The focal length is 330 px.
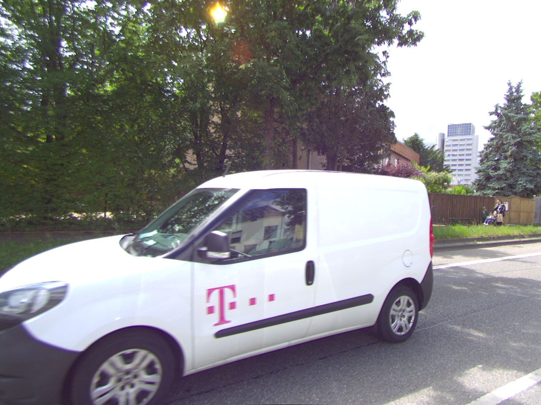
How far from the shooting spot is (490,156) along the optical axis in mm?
25309

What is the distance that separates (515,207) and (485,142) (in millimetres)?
7447

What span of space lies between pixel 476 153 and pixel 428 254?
27.7 meters

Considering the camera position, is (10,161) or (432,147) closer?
(10,161)

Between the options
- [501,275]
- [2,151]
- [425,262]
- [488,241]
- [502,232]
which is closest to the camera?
[425,262]

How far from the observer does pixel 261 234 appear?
288 centimetres

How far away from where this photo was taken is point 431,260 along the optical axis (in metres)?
3.75

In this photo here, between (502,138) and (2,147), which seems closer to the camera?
(2,147)

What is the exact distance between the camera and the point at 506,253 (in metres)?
9.80

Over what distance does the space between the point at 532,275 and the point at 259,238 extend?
728 cm

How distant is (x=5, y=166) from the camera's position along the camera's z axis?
30.6 ft

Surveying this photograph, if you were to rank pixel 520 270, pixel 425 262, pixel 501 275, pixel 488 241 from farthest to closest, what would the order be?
pixel 488 241, pixel 520 270, pixel 501 275, pixel 425 262

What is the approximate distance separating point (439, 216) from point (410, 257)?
73 centimetres

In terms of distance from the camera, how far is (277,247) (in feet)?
9.20

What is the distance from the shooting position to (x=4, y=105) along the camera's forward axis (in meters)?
9.52

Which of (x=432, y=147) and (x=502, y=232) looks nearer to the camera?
(x=502, y=232)

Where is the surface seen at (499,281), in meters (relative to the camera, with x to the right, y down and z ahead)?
(4.53, 1.50, 6.34)

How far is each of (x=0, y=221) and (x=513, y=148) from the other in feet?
101

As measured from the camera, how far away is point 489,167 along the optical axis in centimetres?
2528

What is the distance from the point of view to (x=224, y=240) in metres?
3.31

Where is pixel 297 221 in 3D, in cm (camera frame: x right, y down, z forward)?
(25, 17, 307)

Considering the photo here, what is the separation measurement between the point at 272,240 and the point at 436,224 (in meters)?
2.23

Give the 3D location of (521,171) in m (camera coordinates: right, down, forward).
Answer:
(18.84, -2.24, 23.95)
